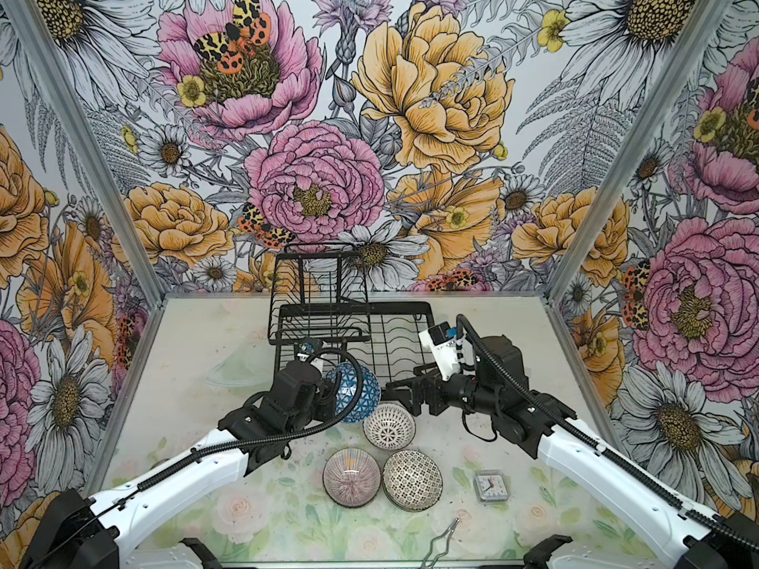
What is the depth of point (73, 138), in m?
0.88
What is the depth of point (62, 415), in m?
0.85
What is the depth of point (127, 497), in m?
0.45
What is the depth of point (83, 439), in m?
0.92
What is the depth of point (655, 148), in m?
0.89
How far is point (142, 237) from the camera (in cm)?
111.8
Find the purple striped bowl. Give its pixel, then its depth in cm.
(352, 477), 86.7 cm
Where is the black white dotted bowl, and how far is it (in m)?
(412, 481), 0.858 m
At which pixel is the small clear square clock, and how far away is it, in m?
(491, 486), 0.858 m
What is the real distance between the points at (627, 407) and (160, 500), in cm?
101.2
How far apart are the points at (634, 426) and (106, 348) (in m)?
1.25
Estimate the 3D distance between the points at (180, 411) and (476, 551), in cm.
71.3
